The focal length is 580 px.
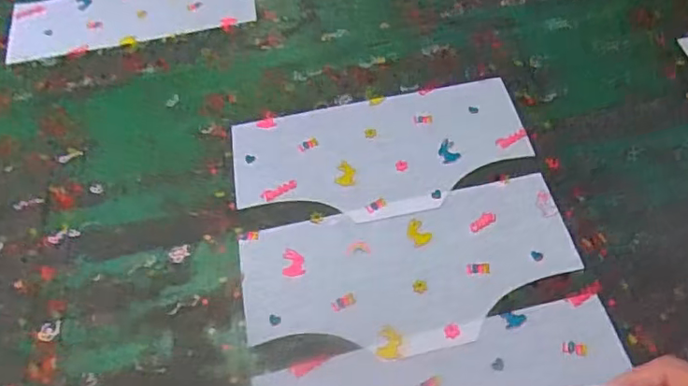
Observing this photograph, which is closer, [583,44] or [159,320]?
[159,320]

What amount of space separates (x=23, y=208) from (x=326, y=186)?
0.311m

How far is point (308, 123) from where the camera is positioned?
0.646 meters

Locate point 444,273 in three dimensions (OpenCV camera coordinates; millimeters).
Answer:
(93, 74, 526)

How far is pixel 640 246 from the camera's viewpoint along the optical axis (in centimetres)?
51.9

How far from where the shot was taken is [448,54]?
2.222ft

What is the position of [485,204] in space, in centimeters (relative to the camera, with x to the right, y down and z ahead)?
(14.0, 1.1, 55.9)

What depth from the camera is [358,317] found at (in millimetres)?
510

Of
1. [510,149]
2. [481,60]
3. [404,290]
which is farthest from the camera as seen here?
[481,60]

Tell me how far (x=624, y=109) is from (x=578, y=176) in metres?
0.110

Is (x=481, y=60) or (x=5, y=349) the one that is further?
(x=481, y=60)

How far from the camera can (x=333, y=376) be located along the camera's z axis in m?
0.485

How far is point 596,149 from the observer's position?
1.915 ft

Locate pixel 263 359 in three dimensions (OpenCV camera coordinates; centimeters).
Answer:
(-6.9, 14.3, 50.1)

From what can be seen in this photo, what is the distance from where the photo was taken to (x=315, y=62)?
69.9 cm

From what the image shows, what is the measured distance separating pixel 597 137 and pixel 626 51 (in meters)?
0.140

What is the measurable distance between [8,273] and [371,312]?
35.2 cm

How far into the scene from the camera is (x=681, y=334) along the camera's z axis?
0.468 meters

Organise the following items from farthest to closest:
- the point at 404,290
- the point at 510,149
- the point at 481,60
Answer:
the point at 481,60 → the point at 510,149 → the point at 404,290

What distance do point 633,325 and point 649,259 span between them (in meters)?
0.070

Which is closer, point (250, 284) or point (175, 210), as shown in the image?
point (250, 284)

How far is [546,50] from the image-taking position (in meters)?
0.665

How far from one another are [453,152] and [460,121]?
0.044 m
